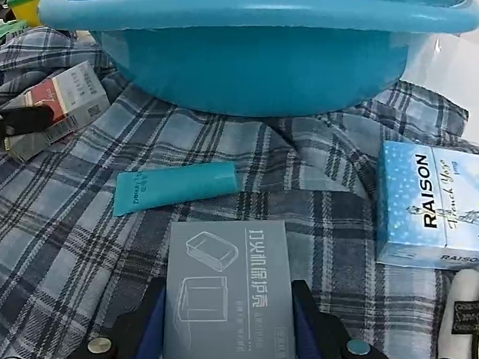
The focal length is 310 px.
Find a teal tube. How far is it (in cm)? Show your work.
Location: (176, 187)
Edges: (170, 166), (177, 204)
Size in the image = √((177 - 170)² + (204 - 166)²) = 39 px
Real size ≈ 2.1 cm
Distance = focal length × real size / size in the image = 310 × 2.1 / 39 = 16.7 cm
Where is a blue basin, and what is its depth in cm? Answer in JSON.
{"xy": [257, 65], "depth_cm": 14.0}
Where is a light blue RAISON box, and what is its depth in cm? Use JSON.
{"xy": [456, 213], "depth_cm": 10.8}
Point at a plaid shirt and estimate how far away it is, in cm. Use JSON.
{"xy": [23, 253], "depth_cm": 16.2}
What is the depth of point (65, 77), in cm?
21.9
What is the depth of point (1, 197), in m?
0.190
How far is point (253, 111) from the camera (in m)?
0.180
